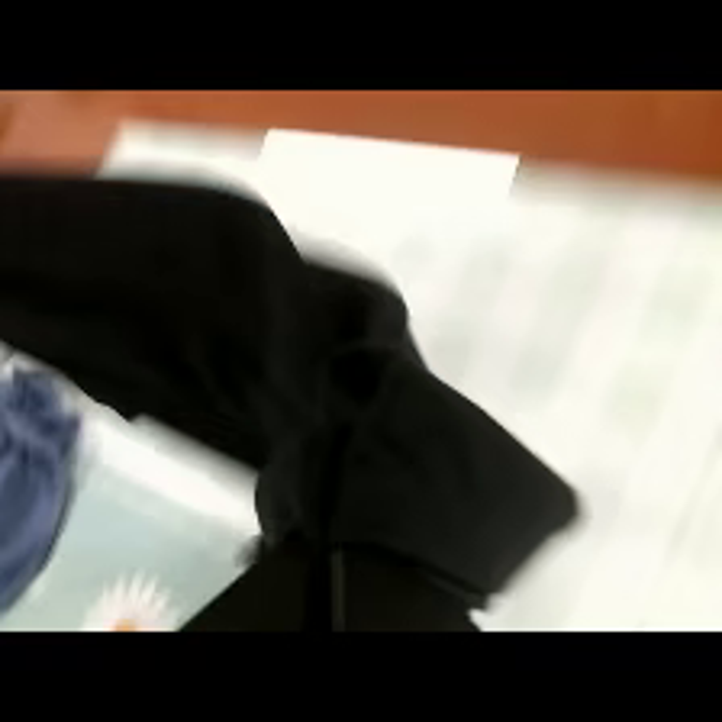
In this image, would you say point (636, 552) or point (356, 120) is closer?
point (636, 552)

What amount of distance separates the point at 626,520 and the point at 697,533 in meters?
0.04

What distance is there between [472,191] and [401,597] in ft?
1.97

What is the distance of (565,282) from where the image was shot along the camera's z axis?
1.985 feet

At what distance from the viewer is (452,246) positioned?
669 millimetres

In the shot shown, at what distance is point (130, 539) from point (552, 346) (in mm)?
441

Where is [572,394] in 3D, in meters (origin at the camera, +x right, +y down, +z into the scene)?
(0.202, -0.005, 0.577)

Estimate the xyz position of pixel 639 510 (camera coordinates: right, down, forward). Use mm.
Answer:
(234, 79, 532)

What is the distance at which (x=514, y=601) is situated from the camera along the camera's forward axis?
0.55 m

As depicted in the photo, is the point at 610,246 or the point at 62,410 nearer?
the point at 610,246

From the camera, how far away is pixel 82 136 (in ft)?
3.39

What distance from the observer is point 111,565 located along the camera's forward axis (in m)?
0.73

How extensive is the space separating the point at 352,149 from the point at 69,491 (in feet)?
1.55

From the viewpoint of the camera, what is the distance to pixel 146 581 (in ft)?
2.33

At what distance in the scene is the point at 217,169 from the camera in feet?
2.88

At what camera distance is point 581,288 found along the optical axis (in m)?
0.60

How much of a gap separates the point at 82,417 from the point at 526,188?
20.61 inches

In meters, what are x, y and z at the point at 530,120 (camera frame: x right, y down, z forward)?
(0.203, -0.263, 0.693)

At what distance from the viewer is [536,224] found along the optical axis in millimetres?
638

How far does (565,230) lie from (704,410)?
190 mm
